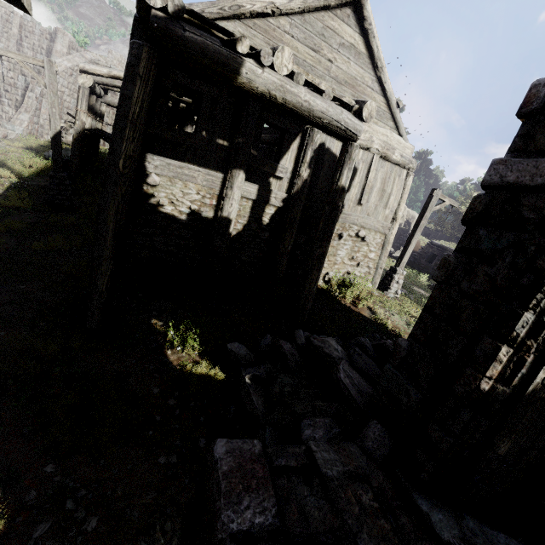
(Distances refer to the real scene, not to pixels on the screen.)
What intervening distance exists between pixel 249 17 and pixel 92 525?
9367 millimetres

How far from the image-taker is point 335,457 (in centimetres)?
326

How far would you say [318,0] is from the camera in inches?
261

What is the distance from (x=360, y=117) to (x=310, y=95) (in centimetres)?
146

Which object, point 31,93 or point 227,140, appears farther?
point 31,93

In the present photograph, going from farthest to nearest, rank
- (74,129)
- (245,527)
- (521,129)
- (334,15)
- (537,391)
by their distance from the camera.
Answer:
(74,129)
(334,15)
(521,129)
(537,391)
(245,527)

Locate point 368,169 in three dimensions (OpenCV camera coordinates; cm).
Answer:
(331, -355, 942)

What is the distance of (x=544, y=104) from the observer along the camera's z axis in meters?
2.95

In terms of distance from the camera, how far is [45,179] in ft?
42.6

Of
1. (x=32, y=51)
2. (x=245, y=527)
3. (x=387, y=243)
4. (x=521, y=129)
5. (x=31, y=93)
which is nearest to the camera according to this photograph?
(x=245, y=527)

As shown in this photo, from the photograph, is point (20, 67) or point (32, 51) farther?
point (32, 51)

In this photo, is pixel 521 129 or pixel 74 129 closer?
pixel 521 129

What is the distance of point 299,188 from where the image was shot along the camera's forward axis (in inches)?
322

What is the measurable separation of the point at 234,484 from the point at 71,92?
30.5 m

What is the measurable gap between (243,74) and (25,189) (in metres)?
11.1

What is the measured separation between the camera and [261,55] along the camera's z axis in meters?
4.78

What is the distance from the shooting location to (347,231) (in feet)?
32.9

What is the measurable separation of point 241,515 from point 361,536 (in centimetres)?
118

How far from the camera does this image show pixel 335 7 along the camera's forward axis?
6.94 m

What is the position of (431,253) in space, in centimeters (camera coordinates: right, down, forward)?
(1289, -156, 2212)

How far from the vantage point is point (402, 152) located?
9828 mm

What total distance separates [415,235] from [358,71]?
6.65m

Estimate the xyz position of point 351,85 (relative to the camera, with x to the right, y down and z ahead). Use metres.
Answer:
(2.34, -5.56, 8.11)
